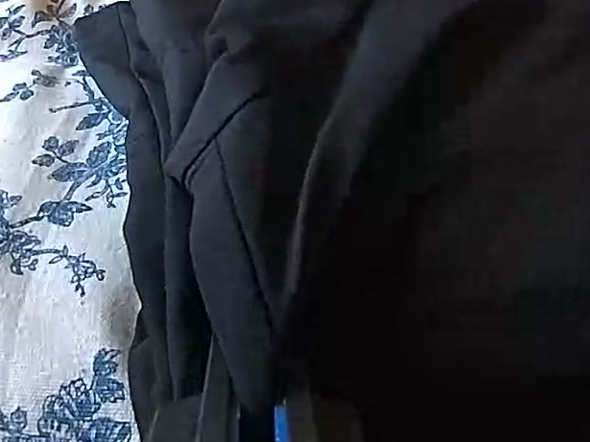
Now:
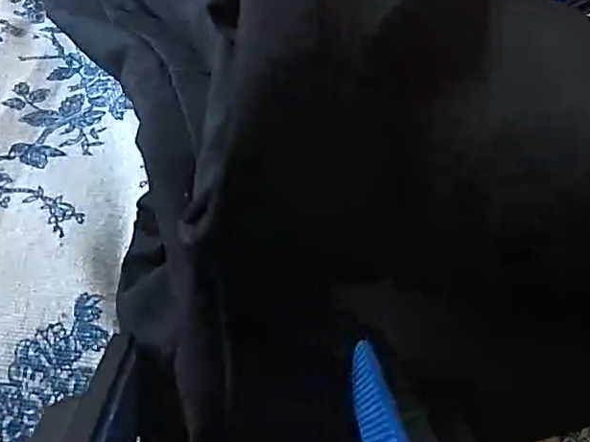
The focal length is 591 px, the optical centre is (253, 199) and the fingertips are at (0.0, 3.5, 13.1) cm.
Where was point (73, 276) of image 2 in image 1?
[92, 333]
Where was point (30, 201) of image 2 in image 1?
[55, 262]
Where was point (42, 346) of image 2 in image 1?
[66, 400]
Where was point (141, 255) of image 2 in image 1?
[152, 308]
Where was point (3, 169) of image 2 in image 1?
[32, 231]
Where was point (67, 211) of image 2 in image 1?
[89, 268]
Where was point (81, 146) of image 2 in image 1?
[106, 198]
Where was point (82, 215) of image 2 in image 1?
[103, 271]
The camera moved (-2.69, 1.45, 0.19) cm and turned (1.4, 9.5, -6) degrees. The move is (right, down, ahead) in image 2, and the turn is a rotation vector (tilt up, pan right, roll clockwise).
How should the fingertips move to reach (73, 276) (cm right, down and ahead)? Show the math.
Match in image 1: (92, 333)
Lens distortion: small
With the camera's turn undone = (92, 333) rotated by (-1.4, -9.5, 6) degrees = (-36, 333)
Parallax in x = -36 - 73 = -109 px
Pixels from centre = -36 - 253 = -289 px
Depth = (focal length * move right - pixels from centre * move ahead) / parallax = (591 * (-2.69) - (-289) * 0.19) / (-109) = (-1589.79 - (-54.91)) / (-109) = -1534.88 / (-109) = 14.1 cm
Right of the camera ≈ -4.5 cm
Down from the camera ≈ 1.9 cm
From the fingertips = (right, down, depth) - fingertips = (-4.5, 1.9, 14.1) - (0.0, 3.5, 13.1) = (-4.5, -1.6, 1.0) cm
Between the fingers? maybe
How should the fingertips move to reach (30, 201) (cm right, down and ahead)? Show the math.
Match in image 1: (55, 262)
Lens distortion: small
With the camera's turn undone = (55, 262) rotated by (-1.4, -9.5, 6) degrees = (-69, 254)
Parallax in x = -69 - 30 = -99 px
Pixels from centre = -69 - 253 = -322 px
Depth = (focal length * move right - pixels from centre * move ahead) / parallax = (591 * (-2.69) - (-322) * 0.19) / (-99) = (-1589.79 - (-61.18)) / (-99) = -1528.61 / (-99) = 15.4 cm
Right of the camera ≈ -6.2 cm
Down from the camera ≈ 0.1 cm
From the fingertips = (right, down, depth) - fingertips = (-6.2, 0.1, 15.4) - (0.0, 3.5, 13.1) = (-6.2, -3.4, 2.3) cm
Between the fingers? no
